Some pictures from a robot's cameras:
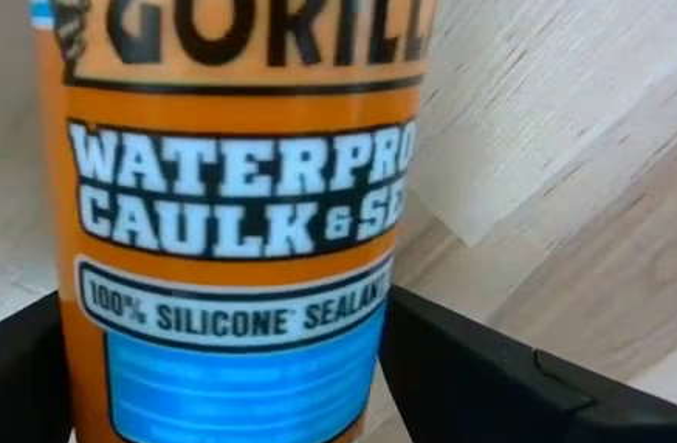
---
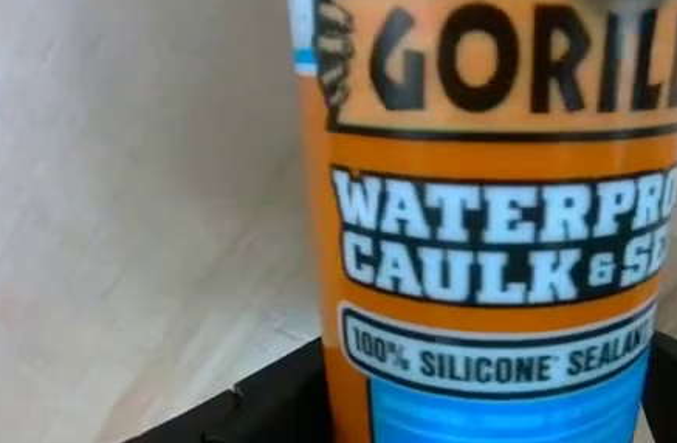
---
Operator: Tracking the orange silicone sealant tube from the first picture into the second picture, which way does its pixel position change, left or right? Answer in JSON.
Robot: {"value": "right"}
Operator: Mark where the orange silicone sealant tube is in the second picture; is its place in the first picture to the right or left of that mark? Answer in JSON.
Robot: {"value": "left"}
